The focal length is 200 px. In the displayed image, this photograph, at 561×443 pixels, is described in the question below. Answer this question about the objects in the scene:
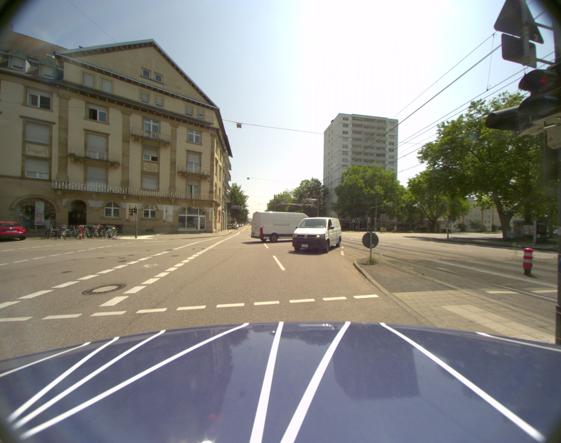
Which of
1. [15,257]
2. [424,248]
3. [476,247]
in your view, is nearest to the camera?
[15,257]

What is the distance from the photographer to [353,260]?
9.05 m

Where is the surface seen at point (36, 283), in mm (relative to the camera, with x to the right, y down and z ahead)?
(-7150, 1728, 5742)

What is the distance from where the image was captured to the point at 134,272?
22.3 feet

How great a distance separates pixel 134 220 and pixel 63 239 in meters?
7.07

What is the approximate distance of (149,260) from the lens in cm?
890

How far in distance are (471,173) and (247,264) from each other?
2891cm

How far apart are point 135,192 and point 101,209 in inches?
149

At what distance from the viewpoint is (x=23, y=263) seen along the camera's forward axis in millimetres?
8303

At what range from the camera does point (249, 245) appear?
48.8ft

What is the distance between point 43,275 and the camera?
648 cm

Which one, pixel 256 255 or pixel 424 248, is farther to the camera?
pixel 424 248

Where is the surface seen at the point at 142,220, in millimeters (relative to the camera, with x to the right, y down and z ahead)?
(-17187, -443, 24281)

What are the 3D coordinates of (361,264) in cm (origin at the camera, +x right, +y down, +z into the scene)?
(312, 159, 774)

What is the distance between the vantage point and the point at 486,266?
8305mm

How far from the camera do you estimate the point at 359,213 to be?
6576 centimetres

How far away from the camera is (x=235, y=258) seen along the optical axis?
9409 mm

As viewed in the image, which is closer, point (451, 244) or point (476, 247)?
point (476, 247)

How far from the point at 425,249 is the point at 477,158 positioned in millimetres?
22188

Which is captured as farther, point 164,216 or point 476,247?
point 164,216

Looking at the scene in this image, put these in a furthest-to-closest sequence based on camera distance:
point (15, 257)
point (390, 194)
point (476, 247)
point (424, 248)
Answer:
point (390, 194)
point (476, 247)
point (424, 248)
point (15, 257)

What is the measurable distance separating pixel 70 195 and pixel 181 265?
23.0 m

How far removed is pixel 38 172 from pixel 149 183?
933 cm
